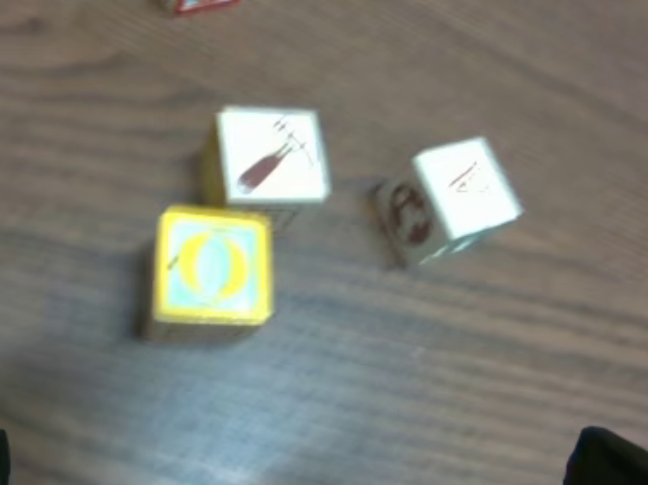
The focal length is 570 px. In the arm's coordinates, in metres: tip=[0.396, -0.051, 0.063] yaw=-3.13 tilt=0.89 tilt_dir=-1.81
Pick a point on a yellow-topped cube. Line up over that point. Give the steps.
Yellow-topped cube: pixel (213, 250)
Where the gripper would land: (187, 473)
Offset right in the picture ~ -0.002 m
Offset up in the picture ~ 0.054 m
Picture right, in the arm's axes = (cos(yaw), sin(yaw)) = (cos(-3.13), sin(-3.13)) = (-1.000, -0.012)
Picture up, in the arm's axes = (-sin(yaw), cos(yaw)) = (0.012, -1.000)
Move = offset right * picture right + offset up * picture up = -0.002 * (-1.000, -0.012) + 0.054 * (0.012, -1.000) = (0.003, -0.054) m
New position = tip + move = (0.396, -0.051) + (0.003, -0.054) = (0.399, -0.105) m
Length of the move = sqrt(0.003**2 + (-0.054)**2) = 0.054 m
Lined up already (within 0.02 m)? 0.054 >= 0.02, so no
